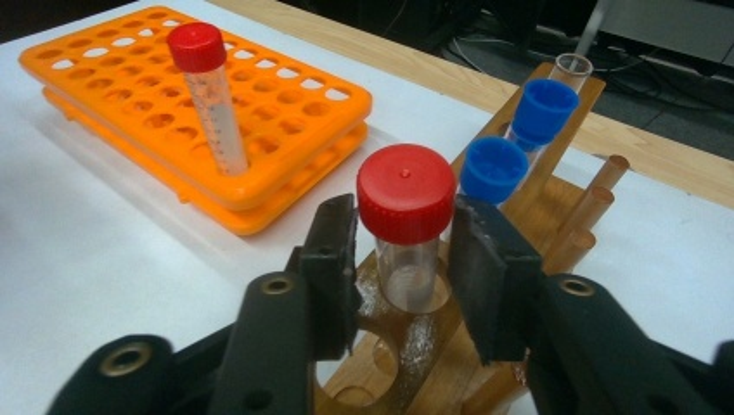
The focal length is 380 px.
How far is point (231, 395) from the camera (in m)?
0.047
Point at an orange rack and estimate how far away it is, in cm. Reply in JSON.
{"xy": [106, 70], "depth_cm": 26.2}
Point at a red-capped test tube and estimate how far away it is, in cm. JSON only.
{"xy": [194, 38], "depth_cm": 14.4}
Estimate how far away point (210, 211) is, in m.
0.215
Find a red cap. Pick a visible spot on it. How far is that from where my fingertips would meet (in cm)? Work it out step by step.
Where the fingertips would meet: at (396, 228), depth ~ 11.2 cm
Red cap: at (405, 180), depth ~ 6.6 cm
Forward = object depth - fingertip depth = 6.6 - 11.2 = -4.6 cm
Right of the fingertips ~ -0.2 cm
Down from the fingertips ~ -1.1 cm
Total distance = sqrt(forward**2 + right**2 + down**2) = sqrt((-4.6)**2 + (-0.2)**2 + (-1.1)**2) = 4.7 cm
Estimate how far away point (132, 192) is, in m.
0.251
